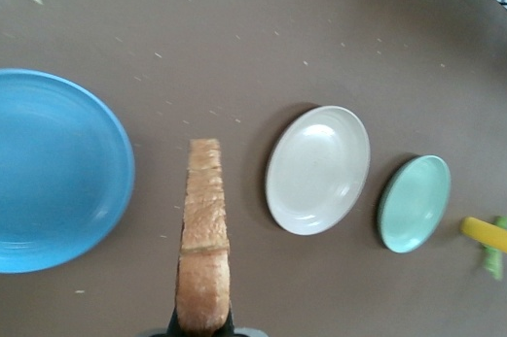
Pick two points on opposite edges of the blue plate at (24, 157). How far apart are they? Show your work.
Real size ≈ 19.8 cm
Edges: (23, 70), (23, 271)
Size in pixels = 271 − 70 = 201 px
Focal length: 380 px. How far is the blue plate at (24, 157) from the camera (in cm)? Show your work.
Depth = focal length × real size / size in pixels = 380 × 19.8 / 201 = 37.4 cm
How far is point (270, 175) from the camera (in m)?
0.522
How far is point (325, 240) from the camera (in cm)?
64.8
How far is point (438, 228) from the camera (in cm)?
84.4
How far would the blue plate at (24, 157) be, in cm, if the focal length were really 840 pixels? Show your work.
Depth = focal length × real size / size in pixels = 840 × 19.8 / 201 = 82.7 cm
